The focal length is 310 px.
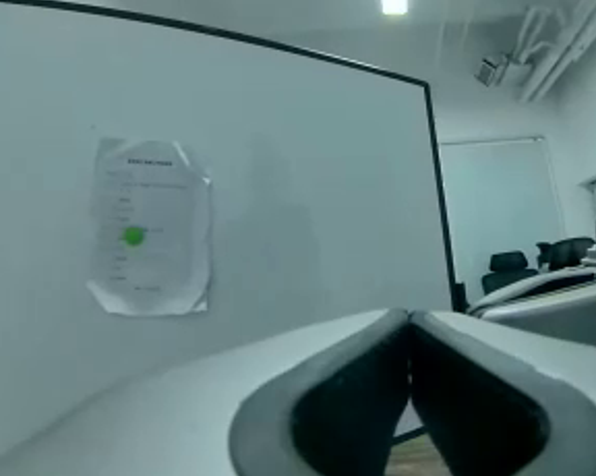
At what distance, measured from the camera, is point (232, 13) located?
102.36 inches

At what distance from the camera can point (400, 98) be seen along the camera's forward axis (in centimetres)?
70.1

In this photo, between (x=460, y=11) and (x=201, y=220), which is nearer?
(x=201, y=220)

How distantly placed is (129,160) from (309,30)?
9.619 feet

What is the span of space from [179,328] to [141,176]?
0.250m

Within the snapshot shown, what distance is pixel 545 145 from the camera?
2341 millimetres

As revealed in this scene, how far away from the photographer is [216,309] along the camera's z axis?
21.79 inches

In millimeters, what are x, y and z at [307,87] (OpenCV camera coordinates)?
(7, -321, 638)

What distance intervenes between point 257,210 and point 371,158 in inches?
10.67

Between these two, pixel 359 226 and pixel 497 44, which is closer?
pixel 359 226

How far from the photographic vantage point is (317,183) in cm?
62.4

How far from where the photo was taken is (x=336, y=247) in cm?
61.9

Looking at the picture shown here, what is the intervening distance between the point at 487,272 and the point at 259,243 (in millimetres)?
2540

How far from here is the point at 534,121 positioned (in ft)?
7.848

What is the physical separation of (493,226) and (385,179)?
237.3 cm

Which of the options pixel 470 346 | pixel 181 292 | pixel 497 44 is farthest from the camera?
pixel 497 44

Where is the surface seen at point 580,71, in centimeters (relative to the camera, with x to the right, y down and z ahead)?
(258.7, -148.2, 182.3)

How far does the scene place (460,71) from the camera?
2.693 m

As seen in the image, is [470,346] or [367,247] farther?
[367,247]

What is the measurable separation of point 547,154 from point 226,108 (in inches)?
123.37

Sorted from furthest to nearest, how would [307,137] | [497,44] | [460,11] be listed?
[497,44] → [460,11] → [307,137]

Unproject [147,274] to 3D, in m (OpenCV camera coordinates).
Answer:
(-0.243, 0.064, 0.532)

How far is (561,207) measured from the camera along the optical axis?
7.388ft
